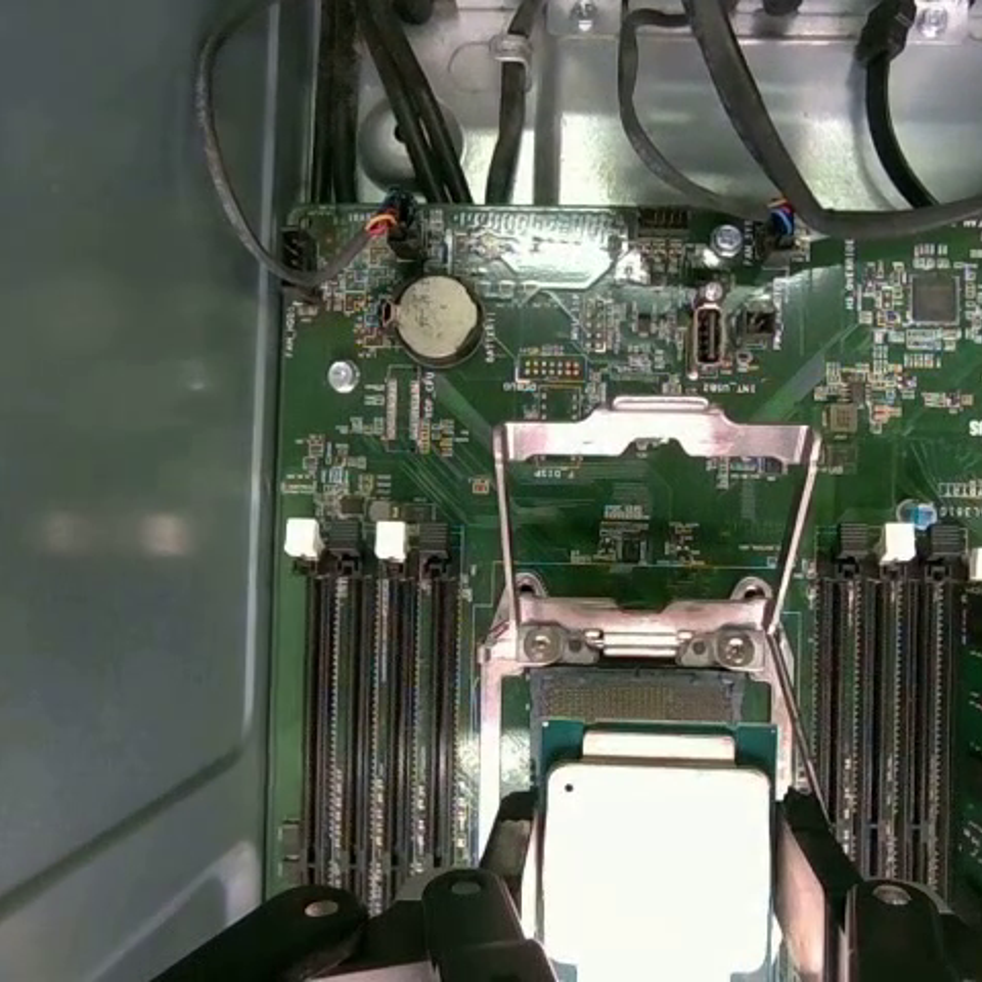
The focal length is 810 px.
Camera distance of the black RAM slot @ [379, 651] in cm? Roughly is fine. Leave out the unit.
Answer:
20
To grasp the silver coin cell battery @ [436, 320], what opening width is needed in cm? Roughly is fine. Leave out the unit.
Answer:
2
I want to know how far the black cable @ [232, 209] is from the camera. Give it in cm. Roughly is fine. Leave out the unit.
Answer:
17
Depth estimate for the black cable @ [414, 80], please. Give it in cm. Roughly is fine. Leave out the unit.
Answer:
21
